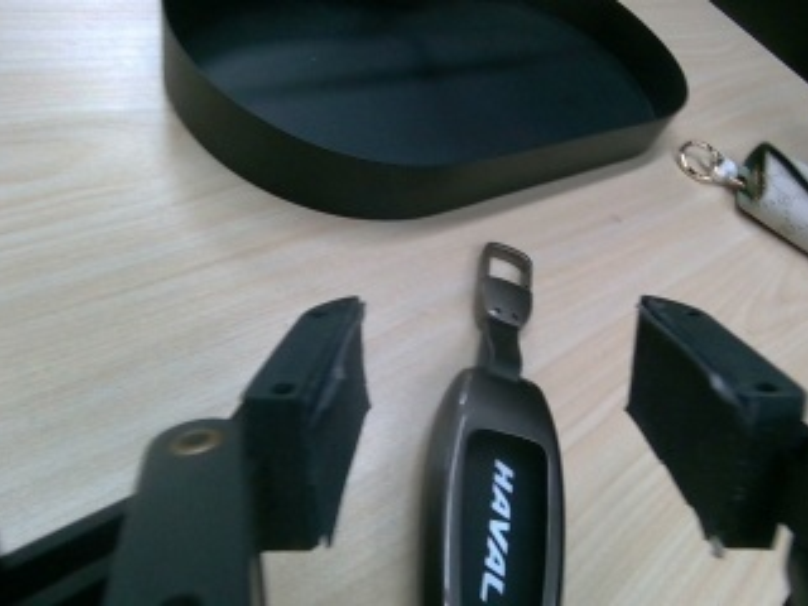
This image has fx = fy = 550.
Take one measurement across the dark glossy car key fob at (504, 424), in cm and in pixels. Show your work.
Real size ~ 3.5 cm
Opposite edges: (435, 424), (551, 424)
Apparent size = 551 - 435 = 116 px
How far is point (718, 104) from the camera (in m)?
0.403
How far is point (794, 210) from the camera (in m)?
0.305
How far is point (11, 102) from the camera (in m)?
0.182
